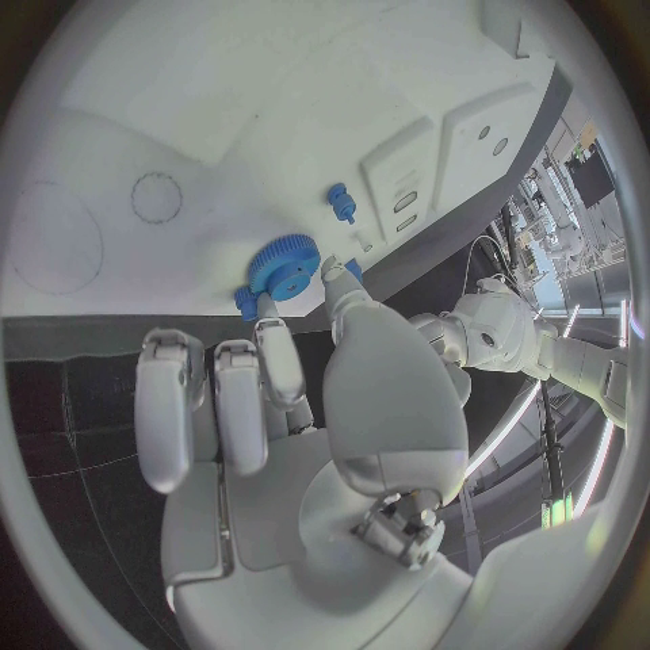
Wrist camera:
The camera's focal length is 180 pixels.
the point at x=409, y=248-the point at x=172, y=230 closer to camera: point at x=172, y=230
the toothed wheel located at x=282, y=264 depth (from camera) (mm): 131
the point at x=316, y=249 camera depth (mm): 141
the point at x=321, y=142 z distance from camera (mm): 73
